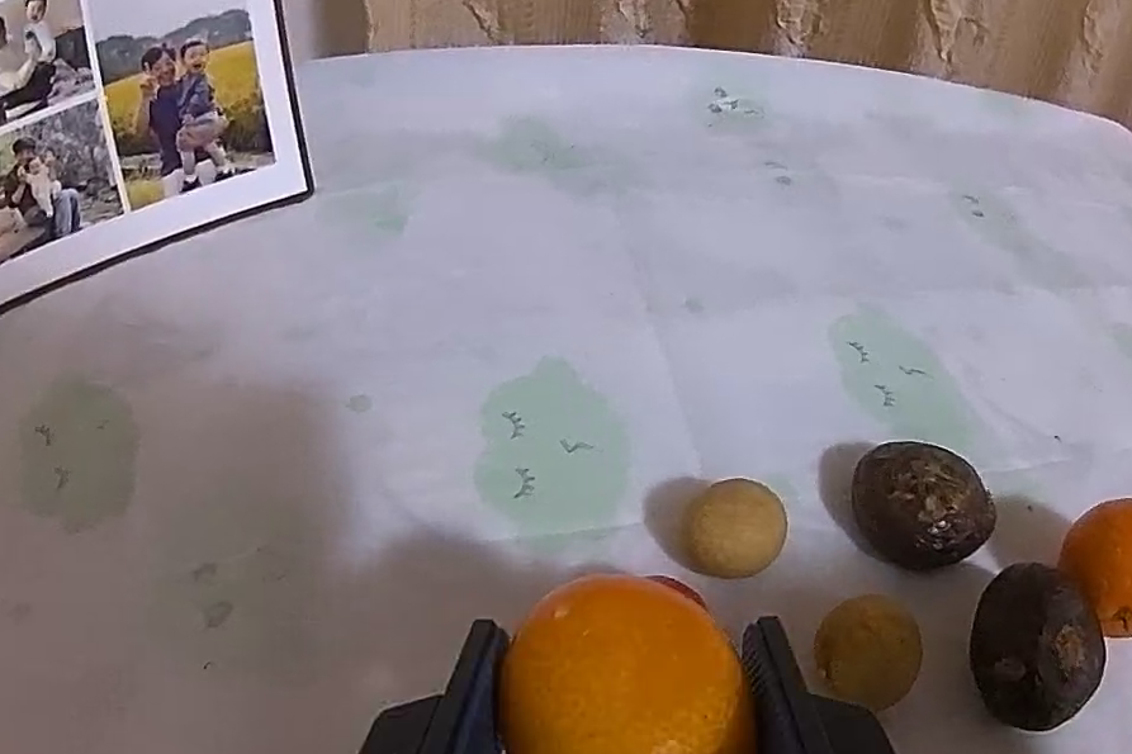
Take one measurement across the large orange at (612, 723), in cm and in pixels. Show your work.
True size ≈ 3.4 cm
Opposite edges: (501, 731), (752, 713)
Apparent size = √((752 - 501)² + (731 - 713)²) = 252 px
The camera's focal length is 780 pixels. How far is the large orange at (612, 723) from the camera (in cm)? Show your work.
Depth = focal length × true size / apparent size = 780 × 3.4 / 252 = 10.5 cm
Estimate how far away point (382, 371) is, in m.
0.239
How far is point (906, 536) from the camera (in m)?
0.195
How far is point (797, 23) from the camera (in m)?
0.562
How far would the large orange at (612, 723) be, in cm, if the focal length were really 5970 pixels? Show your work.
Depth = focal length × true size / apparent size = 5970 × 3.4 / 252 = 80.5 cm
